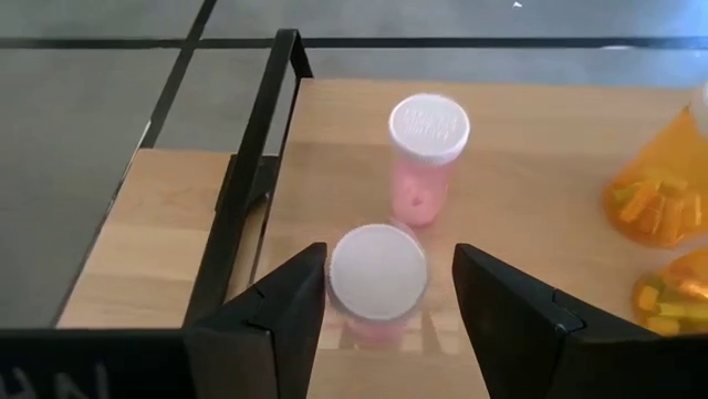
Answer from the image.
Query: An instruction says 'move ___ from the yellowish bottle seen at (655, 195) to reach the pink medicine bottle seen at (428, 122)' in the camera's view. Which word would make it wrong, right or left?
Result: right
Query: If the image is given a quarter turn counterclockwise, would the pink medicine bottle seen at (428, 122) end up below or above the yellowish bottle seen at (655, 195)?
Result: below
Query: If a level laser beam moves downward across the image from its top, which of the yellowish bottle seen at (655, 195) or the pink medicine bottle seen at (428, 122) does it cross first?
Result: the pink medicine bottle
